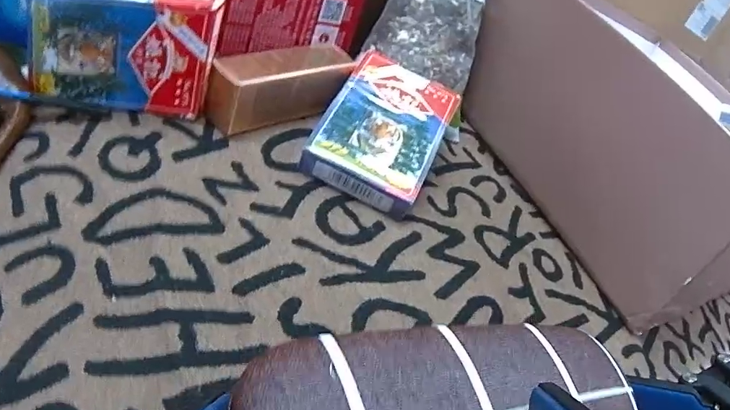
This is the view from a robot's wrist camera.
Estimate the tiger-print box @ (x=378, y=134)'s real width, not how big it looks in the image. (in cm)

6.0 cm

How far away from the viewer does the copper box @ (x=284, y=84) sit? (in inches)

9.7 in

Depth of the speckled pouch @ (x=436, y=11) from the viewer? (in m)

0.298 m

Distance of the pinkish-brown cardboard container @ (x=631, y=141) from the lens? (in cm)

26.5 cm

